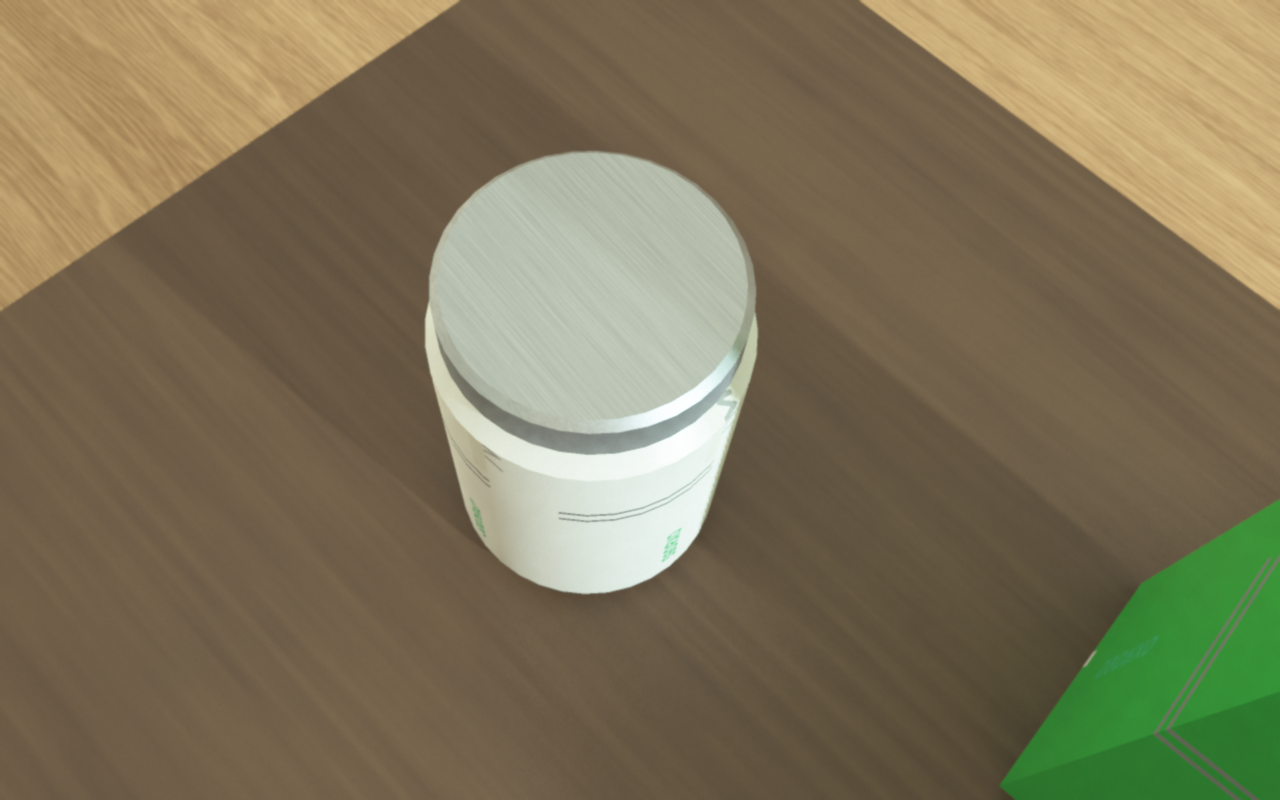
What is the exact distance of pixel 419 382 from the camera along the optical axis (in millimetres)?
347

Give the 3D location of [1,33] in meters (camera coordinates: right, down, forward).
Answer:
(-0.838, -0.481, 1.488)

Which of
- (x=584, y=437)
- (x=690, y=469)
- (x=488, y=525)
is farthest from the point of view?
(x=488, y=525)

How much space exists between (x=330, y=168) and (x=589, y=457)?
0.634 feet

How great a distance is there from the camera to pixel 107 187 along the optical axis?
1.40 meters

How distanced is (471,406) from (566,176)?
0.176ft

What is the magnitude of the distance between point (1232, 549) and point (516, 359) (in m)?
0.18

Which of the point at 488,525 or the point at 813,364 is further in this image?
the point at 813,364

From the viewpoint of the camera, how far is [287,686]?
30.6 cm

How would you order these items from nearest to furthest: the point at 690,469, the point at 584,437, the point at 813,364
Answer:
the point at 584,437 < the point at 690,469 < the point at 813,364

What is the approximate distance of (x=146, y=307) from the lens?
35.3cm

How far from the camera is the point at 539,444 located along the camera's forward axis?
0.23 metres

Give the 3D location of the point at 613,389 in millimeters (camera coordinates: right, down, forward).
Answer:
(-5, -2, 223)

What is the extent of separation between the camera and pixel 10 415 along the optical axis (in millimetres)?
335

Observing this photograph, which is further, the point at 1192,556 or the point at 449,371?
the point at 1192,556

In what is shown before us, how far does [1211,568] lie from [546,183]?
184 mm

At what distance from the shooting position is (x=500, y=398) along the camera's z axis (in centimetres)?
22.2

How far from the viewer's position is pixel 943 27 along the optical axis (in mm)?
1577

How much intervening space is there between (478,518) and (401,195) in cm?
12.9

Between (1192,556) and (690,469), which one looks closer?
(690,469)

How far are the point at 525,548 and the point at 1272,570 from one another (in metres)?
0.17

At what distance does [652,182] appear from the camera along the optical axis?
244 millimetres

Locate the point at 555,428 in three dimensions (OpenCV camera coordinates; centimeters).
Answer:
(-1.6, 0.6, 22.1)
